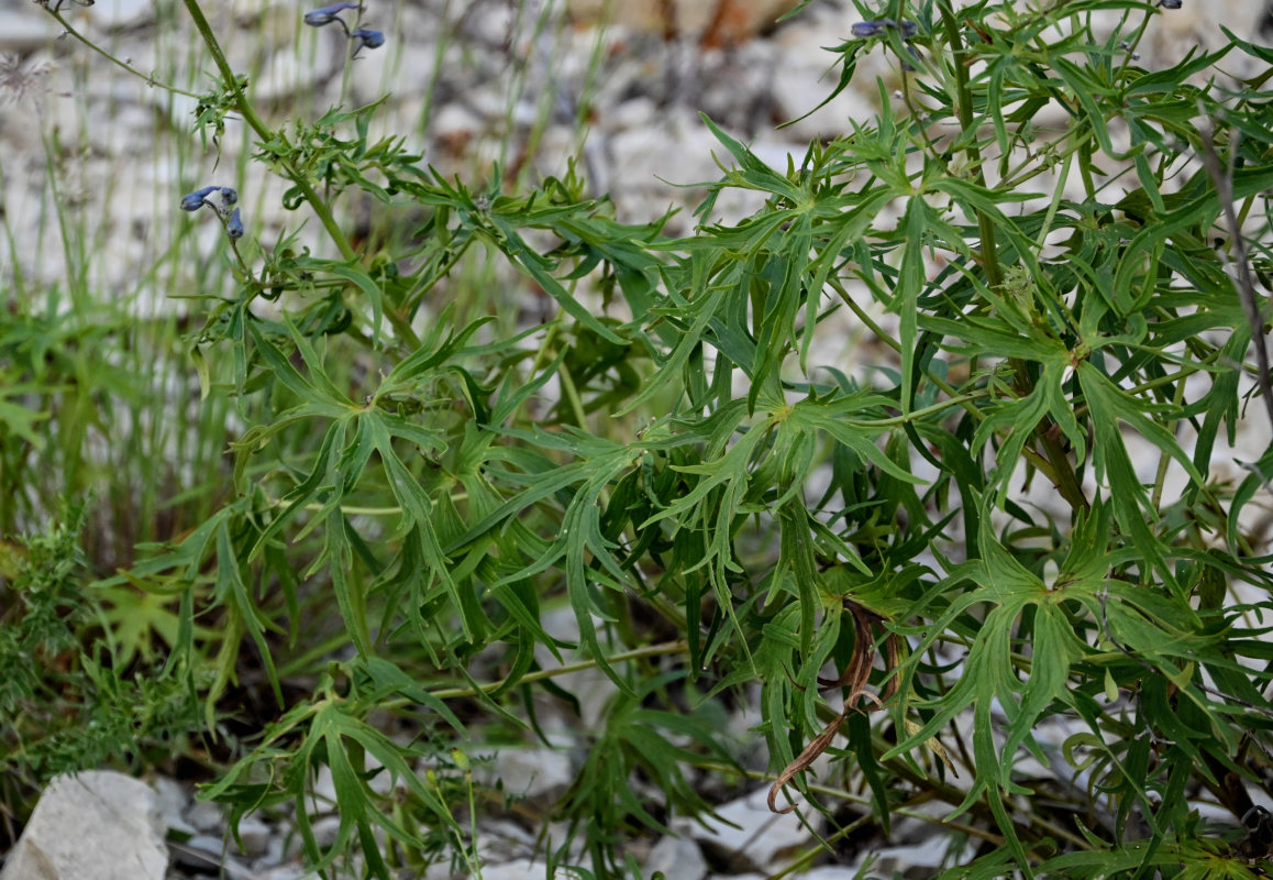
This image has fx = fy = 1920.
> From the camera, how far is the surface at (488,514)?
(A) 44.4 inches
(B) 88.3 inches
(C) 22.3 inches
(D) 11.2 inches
C
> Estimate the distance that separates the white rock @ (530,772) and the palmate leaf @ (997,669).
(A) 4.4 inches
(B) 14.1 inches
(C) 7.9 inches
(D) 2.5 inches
B
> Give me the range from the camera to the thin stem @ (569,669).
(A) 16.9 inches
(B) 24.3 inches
B
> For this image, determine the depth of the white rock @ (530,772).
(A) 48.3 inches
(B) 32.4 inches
B
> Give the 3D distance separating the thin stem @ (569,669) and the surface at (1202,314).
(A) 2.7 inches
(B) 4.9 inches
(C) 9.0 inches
C
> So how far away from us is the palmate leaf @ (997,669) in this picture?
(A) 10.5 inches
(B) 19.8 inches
B
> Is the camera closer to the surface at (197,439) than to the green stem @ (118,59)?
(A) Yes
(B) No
B
